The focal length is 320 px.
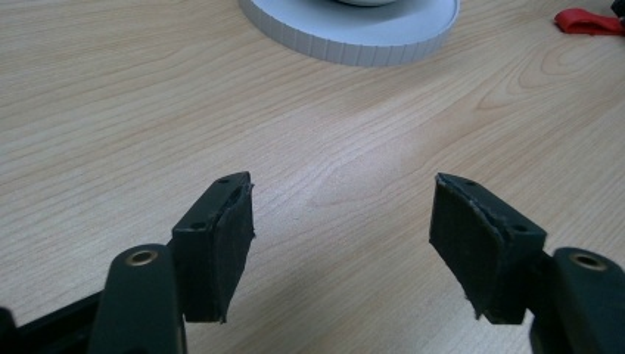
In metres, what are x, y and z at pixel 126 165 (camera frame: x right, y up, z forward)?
(-0.087, 0.005, 0.149)

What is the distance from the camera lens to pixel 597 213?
0.551ft

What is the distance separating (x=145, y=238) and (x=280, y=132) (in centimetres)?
8.2

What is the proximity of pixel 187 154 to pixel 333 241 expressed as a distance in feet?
0.269

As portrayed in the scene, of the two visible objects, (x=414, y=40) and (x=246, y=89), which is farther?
(x=414, y=40)

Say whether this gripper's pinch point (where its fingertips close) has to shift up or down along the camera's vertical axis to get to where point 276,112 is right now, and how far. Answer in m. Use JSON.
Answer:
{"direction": "up", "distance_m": 0.043}

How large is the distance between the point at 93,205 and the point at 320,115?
118 millimetres

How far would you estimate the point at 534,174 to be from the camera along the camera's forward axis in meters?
0.177

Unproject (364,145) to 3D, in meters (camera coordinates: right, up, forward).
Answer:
(0.028, 0.017, 0.173)

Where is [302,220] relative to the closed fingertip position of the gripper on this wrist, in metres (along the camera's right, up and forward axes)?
(-0.014, -0.012, 0.032)

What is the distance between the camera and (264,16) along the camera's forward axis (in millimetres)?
205

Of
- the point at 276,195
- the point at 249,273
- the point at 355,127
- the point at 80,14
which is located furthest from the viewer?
the point at 80,14

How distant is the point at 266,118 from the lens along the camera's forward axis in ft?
0.573

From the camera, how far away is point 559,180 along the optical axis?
6.95 inches

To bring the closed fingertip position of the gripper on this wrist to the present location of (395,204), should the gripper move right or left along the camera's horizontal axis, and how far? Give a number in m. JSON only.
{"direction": "right", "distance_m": 0.031}

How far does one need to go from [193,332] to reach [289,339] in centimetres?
3.5

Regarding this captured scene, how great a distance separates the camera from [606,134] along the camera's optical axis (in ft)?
0.661

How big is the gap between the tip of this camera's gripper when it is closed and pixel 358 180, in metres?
0.049

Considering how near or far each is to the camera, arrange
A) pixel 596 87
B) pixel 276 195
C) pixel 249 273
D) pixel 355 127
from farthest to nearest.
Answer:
pixel 596 87 → pixel 355 127 → pixel 276 195 → pixel 249 273

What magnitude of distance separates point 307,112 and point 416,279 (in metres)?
0.103

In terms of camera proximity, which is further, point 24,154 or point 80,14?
point 80,14

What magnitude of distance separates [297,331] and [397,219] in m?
0.067

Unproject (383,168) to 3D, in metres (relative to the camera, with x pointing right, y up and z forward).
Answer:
(0.037, 0.004, 0.166)

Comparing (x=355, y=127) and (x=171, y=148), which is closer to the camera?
(x=171, y=148)

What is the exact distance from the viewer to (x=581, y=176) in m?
0.180

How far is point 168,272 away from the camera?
61 mm

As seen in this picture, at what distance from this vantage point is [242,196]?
8.7 centimetres
